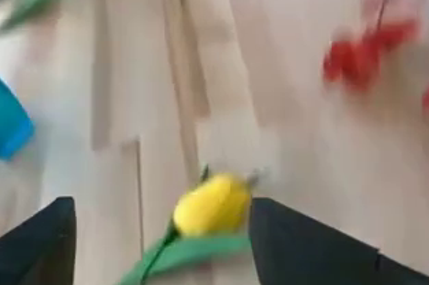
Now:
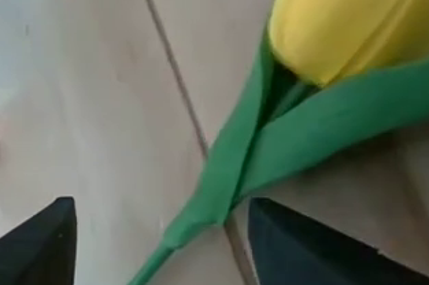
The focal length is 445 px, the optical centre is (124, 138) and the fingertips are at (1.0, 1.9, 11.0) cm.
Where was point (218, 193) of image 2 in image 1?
[139, 271]
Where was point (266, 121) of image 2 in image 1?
[165, 246]
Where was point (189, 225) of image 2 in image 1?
[123, 283]
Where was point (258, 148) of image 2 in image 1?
[159, 256]
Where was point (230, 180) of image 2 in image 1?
[145, 266]
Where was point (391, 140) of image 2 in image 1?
[210, 266]
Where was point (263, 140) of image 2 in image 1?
[162, 253]
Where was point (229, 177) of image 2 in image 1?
[145, 265]
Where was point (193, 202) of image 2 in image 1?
[129, 273]
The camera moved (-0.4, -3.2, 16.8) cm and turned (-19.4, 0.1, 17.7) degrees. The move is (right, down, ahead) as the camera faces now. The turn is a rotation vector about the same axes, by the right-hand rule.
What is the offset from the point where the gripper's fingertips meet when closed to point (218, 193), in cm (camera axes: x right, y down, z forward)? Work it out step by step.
Same point in image 1: (139, 271)
Lens distortion: small
Corrected for the turn = (139, 271) rotated by (19.4, -0.1, -17.7) degrees = (153, 109)
Parallax in y = 109 - 193 = -84 px
Pixels from centre = 109 - 138 = -29 px
Depth = (focal length · move down - pixels from centre · move ahead) / parallax = (445 · (-3.2) - (-29) · 16.8) / (-84) = (-1424 - (-487.2)) / (-84) = -936.8 / (-84) = 11.2 cm
Right of the camera = (x - centre x) · depth / focal length = (218 - 124) · 11.2 / 445 = 2.4 cm
Down from the camera = (y - centre y) · depth / focal length = (193 - 138) · 11.2 / 445 = 1.4 cm
Offset = (right, down, depth) - fingertips = (2.4, 1.4, 11.2) - (1.0, 1.9, 11.0) = (1.4, -0.5, 0.2) cm
Would closing now pinch that exact spot? yes
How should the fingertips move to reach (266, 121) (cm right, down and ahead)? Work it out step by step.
Same point in image 1: (165, 246)
Lens distortion: small
Corrected for the turn = (165, 246) rotated by (19.4, -0.1, -17.7) degrees = (171, 78)
Parallax in x = 171 - 266 = -95 px
Pixels from centre = 171 - 124 = 47 px
Depth = (focal length · move right - pixels from centre · move ahead) / parallax = (445 · (-0.4) - 47 · 16.8) / (-95) = (-178 - 789.6) / (-95) = -967.6 / (-95) = 10.2 cm
Right of the camera = (x - centre x) · depth / focal length = (266 - 124) · 10.2 / 445 = 3.3 cm
Down from the camera = (y - centre y) · depth / focal length = (121 - 138) · 10.2 / 445 = -0.4 cm
Offset = (right, down, depth) - fingertips = (3.3, -0.4, 10.2) - (1.0, 1.9, 11.0) = (2.3, -2.3, -0.8) cm
Would closing now pinch that exact spot? no
